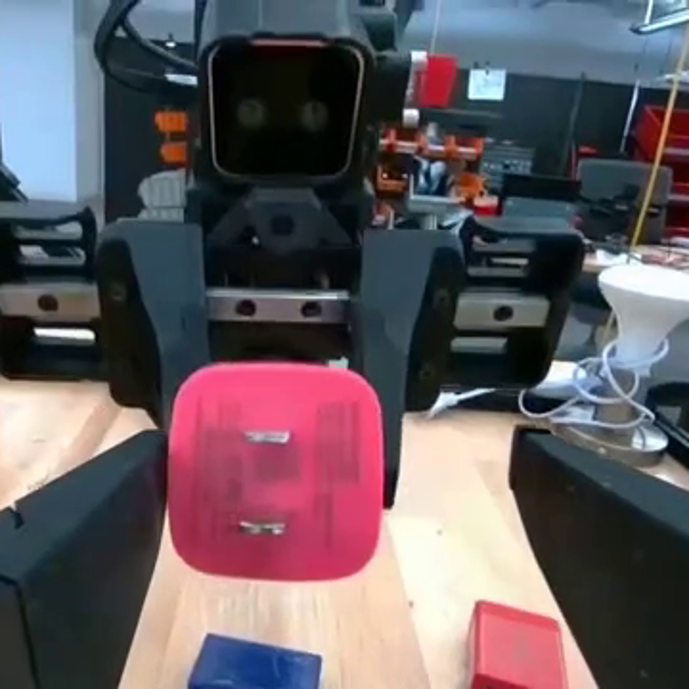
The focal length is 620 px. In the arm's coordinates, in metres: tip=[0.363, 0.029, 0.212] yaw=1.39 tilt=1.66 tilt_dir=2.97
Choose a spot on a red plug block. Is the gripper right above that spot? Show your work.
Red plug block: pixel (515, 647)
Going straight down, the gripper lands: below the picture
Offset right in the picture ≈ 0.124 m
Offset up in the picture ≈ 0.164 m
Picture right, in the arm's axes = (cos(yaw), sin(yaw)) = (cos(1.39), sin(1.39)) = (0.180, 0.984)
Picture up, in the arm's axes = (-sin(yaw), cos(yaw)) = (-0.984, 0.180)
Move = offset right × picture right + offset up × picture up = 0.124 × (0.180, 0.984) + 0.164 × (-0.984, 0.180) = (-0.139, 0.152) m
Goal = tip + move = (0.363, 0.029) + (-0.139, 0.152) = (0.224, 0.181) m
Distance to move = √((-0.139)² + 0.152²) = 0.206 m
Lined up (within 0.02 m)? 0.206 ≥ 0.02, so no
